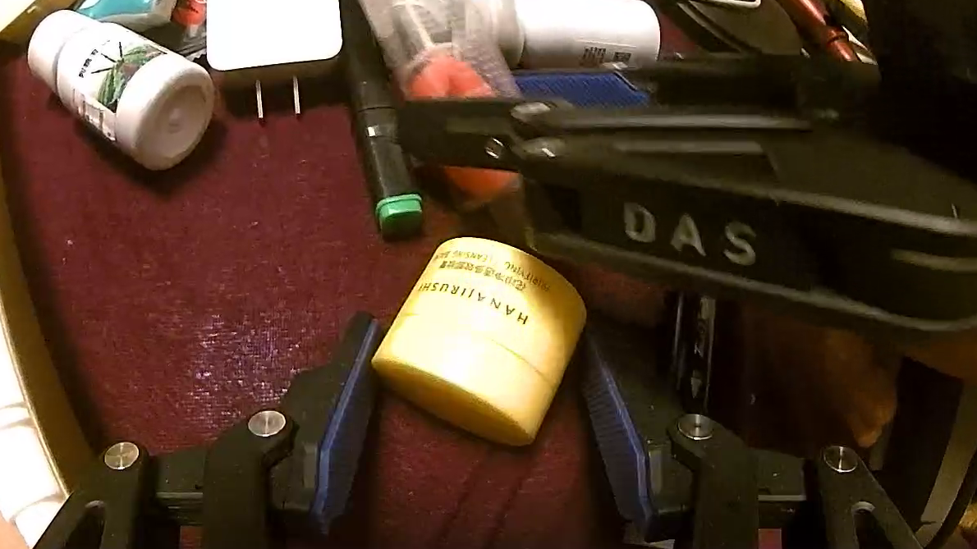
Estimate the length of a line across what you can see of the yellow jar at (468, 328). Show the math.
Physical size ≈ 3.7 cm
Opposite edges: (406, 298), (563, 374)
Size in pixels = √((563 − 406)² + (374 − 298)²) = 174 px
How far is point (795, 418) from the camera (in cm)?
13.8
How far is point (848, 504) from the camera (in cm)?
5.2
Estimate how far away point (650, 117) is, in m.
0.09
